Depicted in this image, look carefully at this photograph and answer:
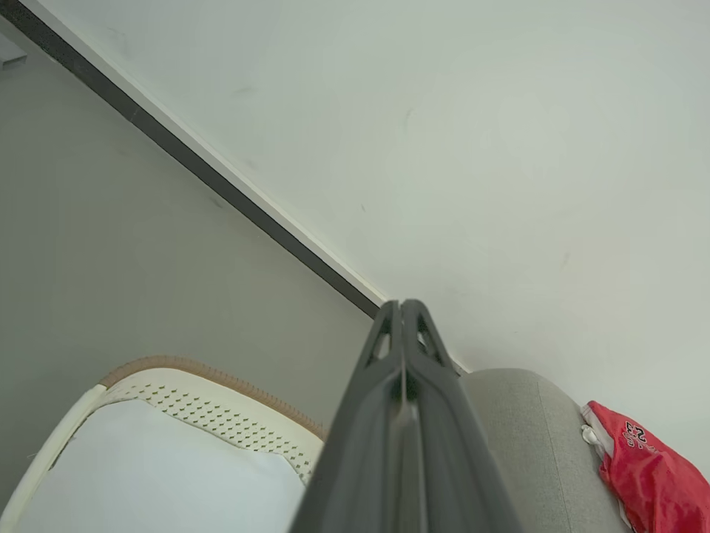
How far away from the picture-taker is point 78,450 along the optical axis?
0.355 meters

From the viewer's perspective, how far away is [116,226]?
572 millimetres

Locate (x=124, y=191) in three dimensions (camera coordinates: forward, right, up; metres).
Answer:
(0.611, -0.365, 0.119)

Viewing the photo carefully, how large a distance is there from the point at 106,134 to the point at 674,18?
876 millimetres

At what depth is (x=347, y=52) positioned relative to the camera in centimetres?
55.6

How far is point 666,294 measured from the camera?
705 millimetres

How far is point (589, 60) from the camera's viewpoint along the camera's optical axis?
495 mm

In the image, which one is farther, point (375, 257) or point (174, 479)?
point (375, 257)

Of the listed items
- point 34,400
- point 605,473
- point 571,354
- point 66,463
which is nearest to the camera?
point 66,463

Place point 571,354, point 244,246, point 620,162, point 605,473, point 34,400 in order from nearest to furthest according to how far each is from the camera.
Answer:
point 34,400 < point 605,473 < point 620,162 < point 244,246 < point 571,354

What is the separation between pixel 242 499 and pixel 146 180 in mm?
526

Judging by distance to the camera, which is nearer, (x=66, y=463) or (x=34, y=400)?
(x=66, y=463)

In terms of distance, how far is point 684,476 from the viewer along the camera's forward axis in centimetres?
44.9

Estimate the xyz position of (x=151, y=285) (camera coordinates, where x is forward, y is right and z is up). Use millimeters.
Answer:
(565, -301, -29)

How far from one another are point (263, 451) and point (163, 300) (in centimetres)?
26.8

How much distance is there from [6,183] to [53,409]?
0.989ft

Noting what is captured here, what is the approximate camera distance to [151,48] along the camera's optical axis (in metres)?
0.604

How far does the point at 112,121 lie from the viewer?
0.659 metres

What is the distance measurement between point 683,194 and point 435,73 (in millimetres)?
488

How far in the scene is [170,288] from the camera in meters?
0.584

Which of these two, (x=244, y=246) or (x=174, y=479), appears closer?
(x=174, y=479)

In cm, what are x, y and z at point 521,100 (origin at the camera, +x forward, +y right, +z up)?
(54.6, 26.0, 26.0)

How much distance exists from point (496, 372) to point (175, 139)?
0.727m
